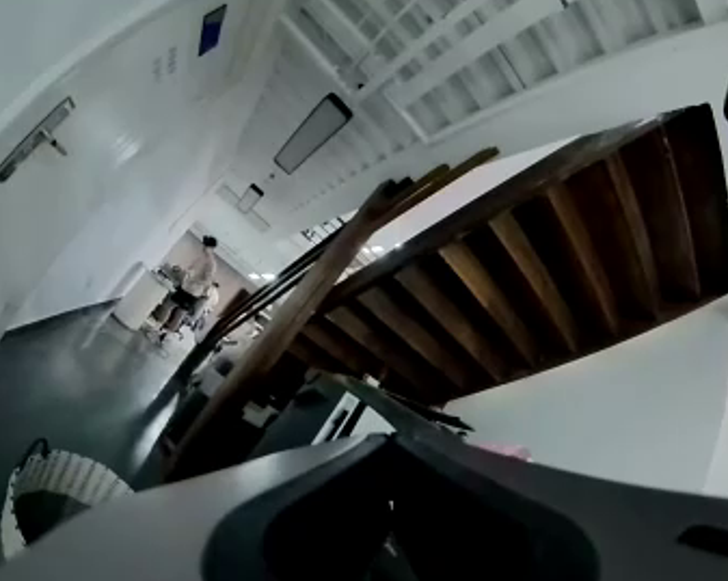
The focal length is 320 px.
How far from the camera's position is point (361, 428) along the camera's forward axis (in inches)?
38.91

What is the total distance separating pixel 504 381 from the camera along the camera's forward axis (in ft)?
6.94

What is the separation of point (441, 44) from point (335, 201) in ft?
6.72

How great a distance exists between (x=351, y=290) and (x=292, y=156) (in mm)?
1406

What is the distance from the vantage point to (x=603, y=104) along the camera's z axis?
3.228 ft

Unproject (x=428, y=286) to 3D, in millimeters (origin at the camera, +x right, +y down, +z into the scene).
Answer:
(357, -23, 1765)

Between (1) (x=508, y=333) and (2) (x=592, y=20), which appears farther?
(1) (x=508, y=333)

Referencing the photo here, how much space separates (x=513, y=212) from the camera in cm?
146.8

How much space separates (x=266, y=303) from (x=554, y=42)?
2653 mm

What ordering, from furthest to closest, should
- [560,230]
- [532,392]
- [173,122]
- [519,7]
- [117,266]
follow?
[117,266] > [532,392] > [173,122] > [560,230] > [519,7]

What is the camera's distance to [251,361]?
1796 mm

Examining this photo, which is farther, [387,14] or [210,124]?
[210,124]

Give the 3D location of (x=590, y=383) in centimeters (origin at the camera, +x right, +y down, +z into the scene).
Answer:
(137.5, 58.0, 169.6)

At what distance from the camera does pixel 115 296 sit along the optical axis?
3.77 meters

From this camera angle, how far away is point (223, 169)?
4.12 metres

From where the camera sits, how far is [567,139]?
1213 millimetres

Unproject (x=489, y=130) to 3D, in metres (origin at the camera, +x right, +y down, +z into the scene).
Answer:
(0.616, -0.793, 1.437)

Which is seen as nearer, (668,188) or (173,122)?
(668,188)

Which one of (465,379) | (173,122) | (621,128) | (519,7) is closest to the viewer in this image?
(519,7)

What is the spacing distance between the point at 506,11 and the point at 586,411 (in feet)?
6.71

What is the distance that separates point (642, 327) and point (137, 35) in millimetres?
2750

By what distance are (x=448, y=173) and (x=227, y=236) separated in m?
5.08

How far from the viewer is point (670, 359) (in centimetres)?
140.7
